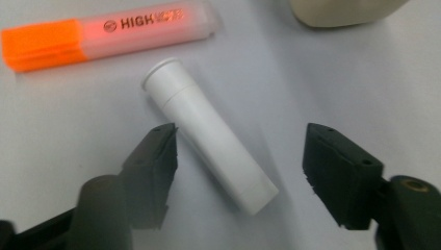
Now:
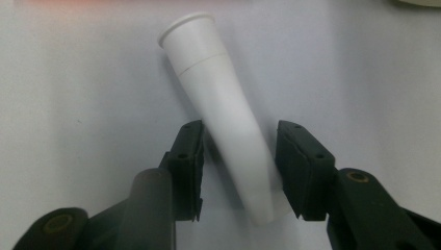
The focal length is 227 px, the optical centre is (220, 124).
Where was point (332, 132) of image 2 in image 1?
[295, 130]
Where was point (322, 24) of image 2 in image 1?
[264, 52]
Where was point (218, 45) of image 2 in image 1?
[188, 79]
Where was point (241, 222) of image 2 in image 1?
[240, 224]
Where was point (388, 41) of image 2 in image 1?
[316, 54]
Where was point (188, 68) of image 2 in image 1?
[168, 99]
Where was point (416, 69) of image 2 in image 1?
[342, 70]
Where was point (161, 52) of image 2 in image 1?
[145, 95]
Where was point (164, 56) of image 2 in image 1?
[148, 97]
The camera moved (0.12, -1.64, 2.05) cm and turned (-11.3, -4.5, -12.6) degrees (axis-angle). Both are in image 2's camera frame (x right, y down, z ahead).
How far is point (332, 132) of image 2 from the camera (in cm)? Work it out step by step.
Match in image 1: (295, 130)
Lens distortion: small
Corrected for the turn = (295, 130) rotated by (11.3, 4.5, 12.6) degrees = (318, 104)
Shift in y = 104 - 132 = -28 px
Pixels from centre = 104 - 124 = -20 px
Depth = (focal length · move down - pixels from centre · move ahead) / shift = (227 · (-1.64) - (-20) · 2.05) / (-28) = (-372.28 - (-41)) / (-28) = -331.28 / (-28) = 11.8 cm
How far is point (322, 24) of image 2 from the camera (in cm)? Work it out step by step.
Match in image 1: (264, 52)
Lens distortion: small
Corrected for the turn = (264, 52) rotated by (11.3, 4.5, 12.6) degrees = (309, 12)
Shift in x = 309 - 322 = -13 px
Pixels from centre = 309 - 220 = 89 px
Depth = (focal length · move right - pixels from centre · move ahead) / shift = (227 · 0.12 - 89 · 2.05) / (-13) = (27.24 - 182.45) / (-13) = -155.21 / (-13) = 11.9 cm
